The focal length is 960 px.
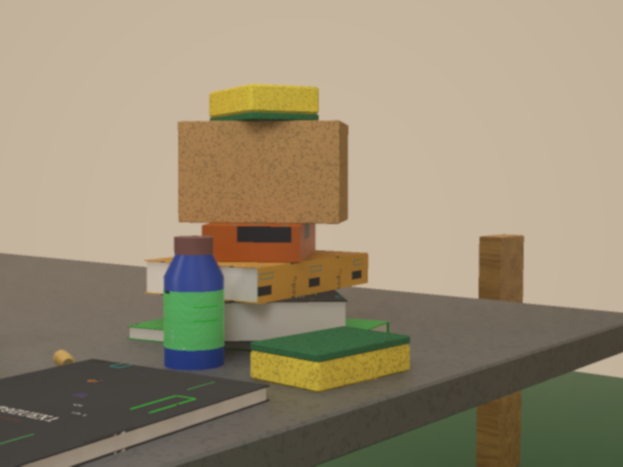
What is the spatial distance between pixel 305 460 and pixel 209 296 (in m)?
0.187

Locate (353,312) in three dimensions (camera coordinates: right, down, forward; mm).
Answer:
(45, 84, 1023)

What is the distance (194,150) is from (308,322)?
0.183 m

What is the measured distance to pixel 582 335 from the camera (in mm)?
884

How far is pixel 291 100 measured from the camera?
81.7 centimetres

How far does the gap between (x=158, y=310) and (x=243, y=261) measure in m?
0.259

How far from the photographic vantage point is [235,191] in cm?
82.9

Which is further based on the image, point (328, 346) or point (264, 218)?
point (264, 218)

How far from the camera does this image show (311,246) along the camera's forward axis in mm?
892

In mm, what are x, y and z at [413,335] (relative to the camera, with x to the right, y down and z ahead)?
(93, 93, 878)

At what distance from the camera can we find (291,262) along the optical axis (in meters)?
0.799

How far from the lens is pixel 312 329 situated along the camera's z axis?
781 millimetres

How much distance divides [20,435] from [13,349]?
1.037 feet

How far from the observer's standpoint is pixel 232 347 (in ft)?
2.649

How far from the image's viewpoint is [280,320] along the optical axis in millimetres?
777

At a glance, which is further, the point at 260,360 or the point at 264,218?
the point at 264,218

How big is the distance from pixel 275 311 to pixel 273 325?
1.2 centimetres

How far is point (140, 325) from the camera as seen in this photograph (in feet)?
2.806

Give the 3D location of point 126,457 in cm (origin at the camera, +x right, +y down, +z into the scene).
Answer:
(-9.6, 11.6, 49.9)

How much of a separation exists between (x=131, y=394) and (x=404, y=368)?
0.217 metres
